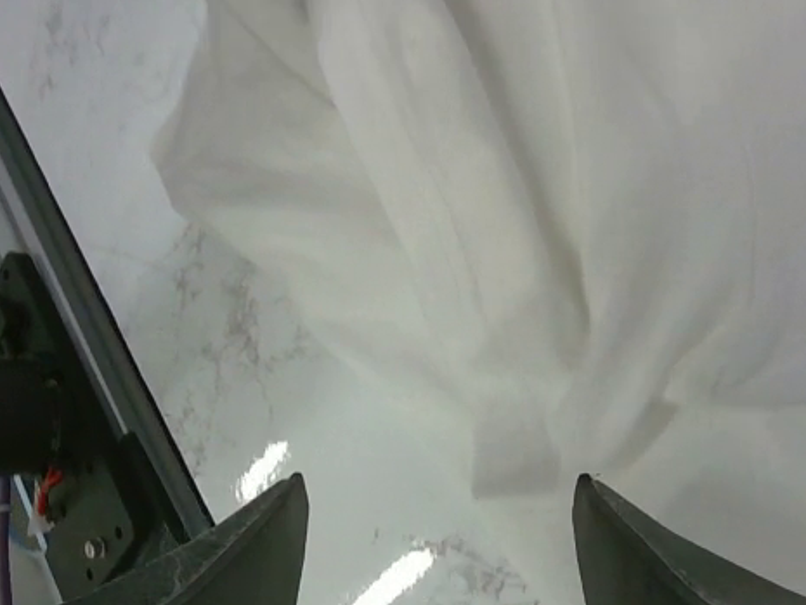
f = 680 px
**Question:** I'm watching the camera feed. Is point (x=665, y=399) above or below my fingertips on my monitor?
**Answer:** above

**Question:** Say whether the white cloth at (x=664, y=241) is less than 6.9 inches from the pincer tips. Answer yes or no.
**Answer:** yes

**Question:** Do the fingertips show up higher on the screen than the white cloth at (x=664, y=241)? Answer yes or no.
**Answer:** no

